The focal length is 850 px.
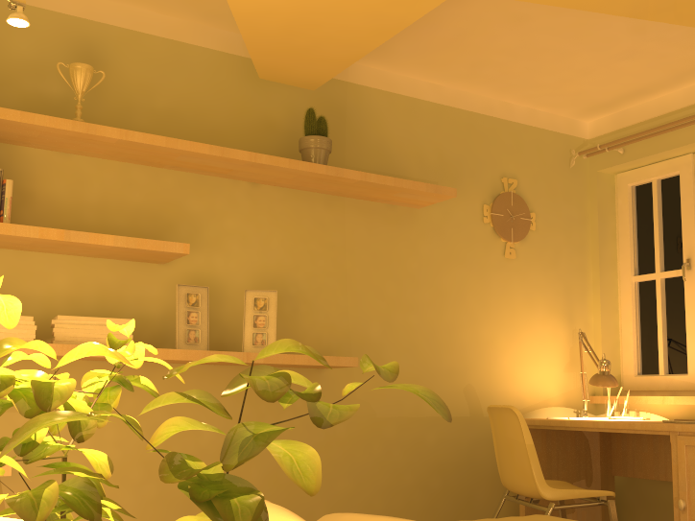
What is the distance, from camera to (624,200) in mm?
4771

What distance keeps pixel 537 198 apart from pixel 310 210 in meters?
1.41

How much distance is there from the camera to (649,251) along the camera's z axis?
4.62 m

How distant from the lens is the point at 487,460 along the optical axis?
420 cm

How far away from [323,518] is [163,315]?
129cm

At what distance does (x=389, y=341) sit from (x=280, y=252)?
2.24 ft

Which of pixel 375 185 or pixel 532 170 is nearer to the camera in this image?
pixel 375 185

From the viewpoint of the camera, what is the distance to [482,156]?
445 centimetres

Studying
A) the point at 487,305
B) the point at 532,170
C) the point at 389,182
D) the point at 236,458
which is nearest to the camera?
the point at 236,458

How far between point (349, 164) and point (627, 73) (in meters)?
1.44

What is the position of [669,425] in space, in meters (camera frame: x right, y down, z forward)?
(1.29, 0.66, 3.38)

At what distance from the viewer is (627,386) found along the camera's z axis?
15.2 feet

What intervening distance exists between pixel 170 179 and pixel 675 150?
2.58m

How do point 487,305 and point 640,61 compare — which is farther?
point 487,305

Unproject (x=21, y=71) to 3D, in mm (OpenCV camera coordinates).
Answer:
(-1249, -724, 3298)

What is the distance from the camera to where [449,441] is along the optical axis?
410 cm

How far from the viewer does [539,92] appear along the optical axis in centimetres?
444

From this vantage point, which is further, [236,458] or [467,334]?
[467,334]

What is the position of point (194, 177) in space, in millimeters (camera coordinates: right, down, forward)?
(-645, -347, 3604)

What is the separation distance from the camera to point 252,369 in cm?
70

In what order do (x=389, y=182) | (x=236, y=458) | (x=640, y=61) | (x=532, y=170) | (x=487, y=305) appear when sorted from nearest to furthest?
(x=236, y=458) < (x=389, y=182) < (x=640, y=61) < (x=487, y=305) < (x=532, y=170)

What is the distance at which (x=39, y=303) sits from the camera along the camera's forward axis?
10.6ft

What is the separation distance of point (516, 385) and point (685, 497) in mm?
1193
